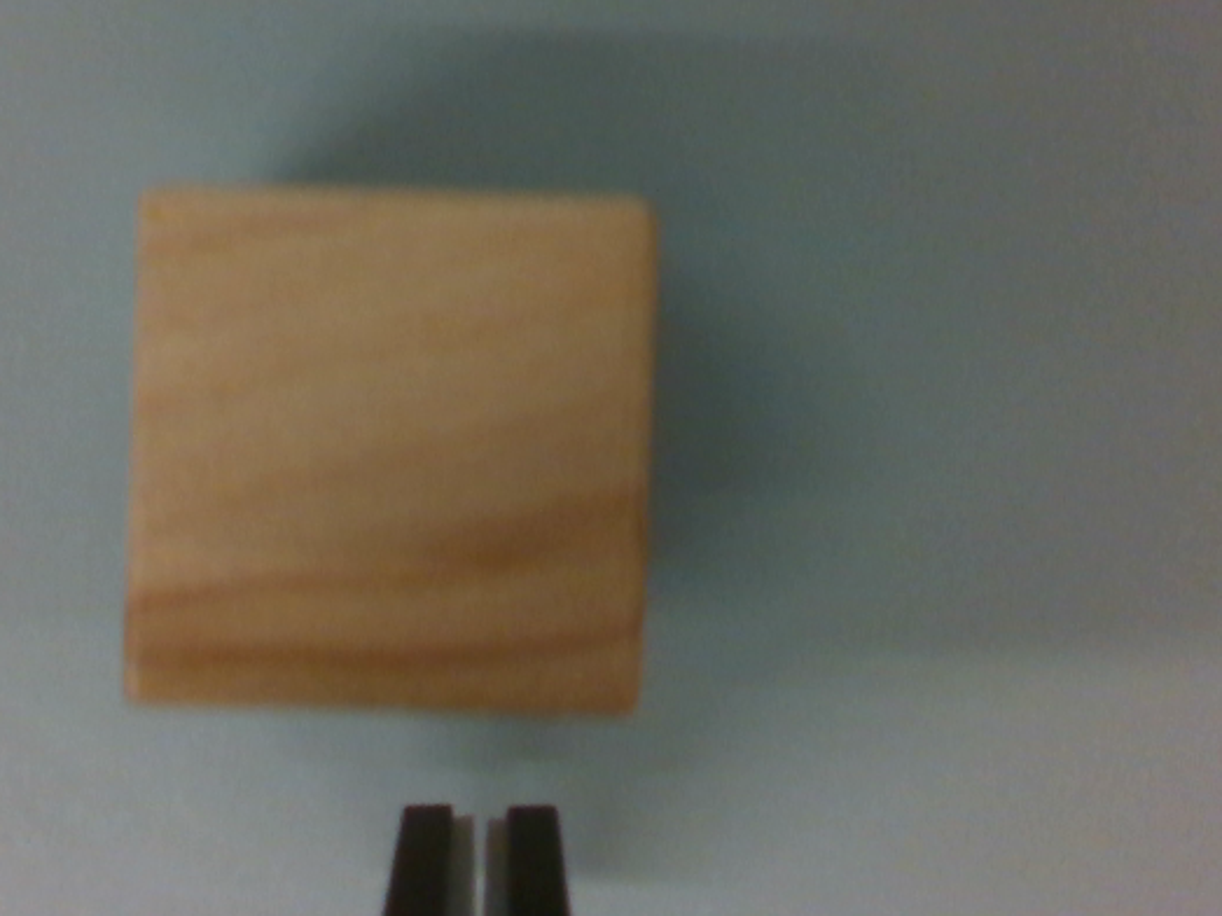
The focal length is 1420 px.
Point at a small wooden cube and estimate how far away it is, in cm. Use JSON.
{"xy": [393, 384], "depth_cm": 11.9}
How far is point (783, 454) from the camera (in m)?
0.16
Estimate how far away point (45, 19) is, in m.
0.16
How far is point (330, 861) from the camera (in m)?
0.17
